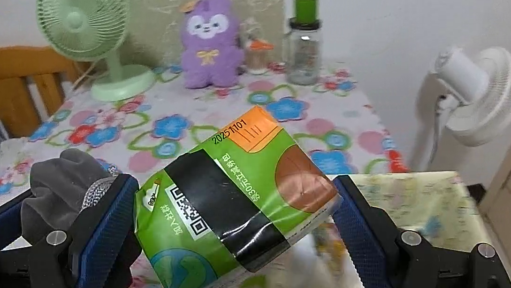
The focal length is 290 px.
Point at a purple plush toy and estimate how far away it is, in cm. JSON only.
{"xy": [210, 41], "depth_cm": 61.9}
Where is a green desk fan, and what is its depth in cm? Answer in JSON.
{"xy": [86, 25], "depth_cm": 49.6}
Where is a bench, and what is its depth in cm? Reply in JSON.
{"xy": [166, 119], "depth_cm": 54.7}
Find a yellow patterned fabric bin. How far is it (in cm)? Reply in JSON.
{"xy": [415, 203], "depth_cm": 25.1}
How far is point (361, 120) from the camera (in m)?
0.498
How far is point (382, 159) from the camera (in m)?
0.403
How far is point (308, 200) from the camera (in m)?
0.093
